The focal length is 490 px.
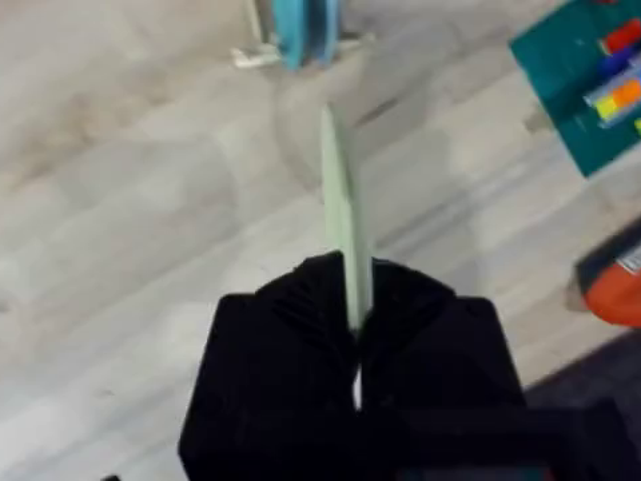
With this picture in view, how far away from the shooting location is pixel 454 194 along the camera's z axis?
0.478m

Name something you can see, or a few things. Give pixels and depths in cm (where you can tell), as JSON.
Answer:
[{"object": "small wooden dish rack", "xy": [253, 54], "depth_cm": 43.3}, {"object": "pale cream-yellow plate", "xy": [339, 201]}, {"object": "table", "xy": [119, 201], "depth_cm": 47.0}, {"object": "teal baseplate", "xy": [562, 64], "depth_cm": 45.1}]

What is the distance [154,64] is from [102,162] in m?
0.101

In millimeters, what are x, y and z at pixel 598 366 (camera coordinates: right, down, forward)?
(866, 394, 1473)

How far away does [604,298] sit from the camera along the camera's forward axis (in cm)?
46.1

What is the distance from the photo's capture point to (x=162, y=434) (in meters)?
0.522

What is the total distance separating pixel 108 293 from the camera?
0.489 meters

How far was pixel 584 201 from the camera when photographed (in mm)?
483

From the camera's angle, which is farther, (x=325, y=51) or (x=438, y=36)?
(x=438, y=36)

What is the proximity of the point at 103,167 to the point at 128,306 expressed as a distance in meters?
0.136

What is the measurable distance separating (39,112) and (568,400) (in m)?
1.585

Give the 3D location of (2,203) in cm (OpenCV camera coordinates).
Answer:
(-29.2, -3.4, 46.7)

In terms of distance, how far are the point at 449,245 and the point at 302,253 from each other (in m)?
0.149

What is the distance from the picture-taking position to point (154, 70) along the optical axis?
1.466 ft

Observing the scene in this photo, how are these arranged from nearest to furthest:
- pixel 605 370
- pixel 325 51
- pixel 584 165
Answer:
pixel 325 51 → pixel 584 165 → pixel 605 370

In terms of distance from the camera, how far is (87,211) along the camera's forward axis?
0.471 meters

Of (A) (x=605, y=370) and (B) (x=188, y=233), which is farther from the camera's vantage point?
(A) (x=605, y=370)

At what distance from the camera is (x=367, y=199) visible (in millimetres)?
477
